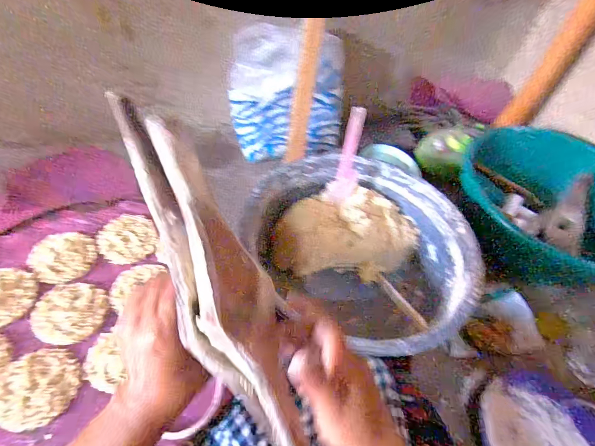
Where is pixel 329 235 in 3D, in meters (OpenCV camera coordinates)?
(0.068, 0.027, 0.711)

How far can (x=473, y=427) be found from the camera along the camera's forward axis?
560 millimetres

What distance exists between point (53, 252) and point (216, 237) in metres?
0.35

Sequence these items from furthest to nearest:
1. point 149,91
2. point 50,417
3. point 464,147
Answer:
point 464,147, point 149,91, point 50,417

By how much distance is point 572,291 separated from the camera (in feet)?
2.28

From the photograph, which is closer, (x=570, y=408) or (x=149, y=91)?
(x=570, y=408)

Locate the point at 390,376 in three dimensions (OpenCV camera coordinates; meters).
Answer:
(0.128, 0.210, 0.455)

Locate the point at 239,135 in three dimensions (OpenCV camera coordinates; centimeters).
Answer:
(-15.4, -23.4, 88.7)

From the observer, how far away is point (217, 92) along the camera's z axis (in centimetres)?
91.2

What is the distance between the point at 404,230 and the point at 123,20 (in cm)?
76.1

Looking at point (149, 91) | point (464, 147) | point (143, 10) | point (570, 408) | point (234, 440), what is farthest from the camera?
point (464, 147)

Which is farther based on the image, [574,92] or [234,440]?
[574,92]

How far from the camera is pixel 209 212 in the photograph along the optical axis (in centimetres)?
22.1

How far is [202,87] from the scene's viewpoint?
2.898 feet

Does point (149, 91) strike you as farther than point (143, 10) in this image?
Yes

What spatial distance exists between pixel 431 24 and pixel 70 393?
1.08 metres

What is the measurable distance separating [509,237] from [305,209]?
1.716ft

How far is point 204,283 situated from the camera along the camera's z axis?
8.35 inches

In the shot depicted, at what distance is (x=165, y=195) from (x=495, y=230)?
879mm

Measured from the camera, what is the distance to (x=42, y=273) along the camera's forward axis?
1.396ft

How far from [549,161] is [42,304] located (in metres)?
1.04

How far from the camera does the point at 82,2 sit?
0.66 metres

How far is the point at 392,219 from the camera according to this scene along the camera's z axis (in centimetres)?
71.1
